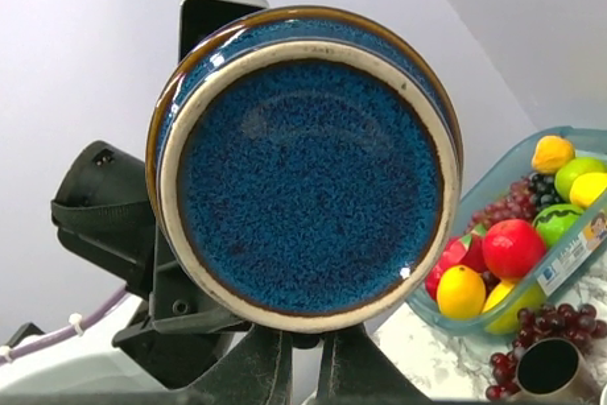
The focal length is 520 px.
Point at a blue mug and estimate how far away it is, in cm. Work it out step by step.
Location: (304, 161)
Endpoints: (304, 7), (304, 331)
Span in the image = 331 - 7 = 324 px
Actual span ~ 6.4 cm
Depth = focal length * actual span / span in the image = 520 * 6.4 / 324 = 10.3 cm
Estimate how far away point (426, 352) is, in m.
0.785
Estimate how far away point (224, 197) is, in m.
0.100
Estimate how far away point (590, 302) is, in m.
0.642
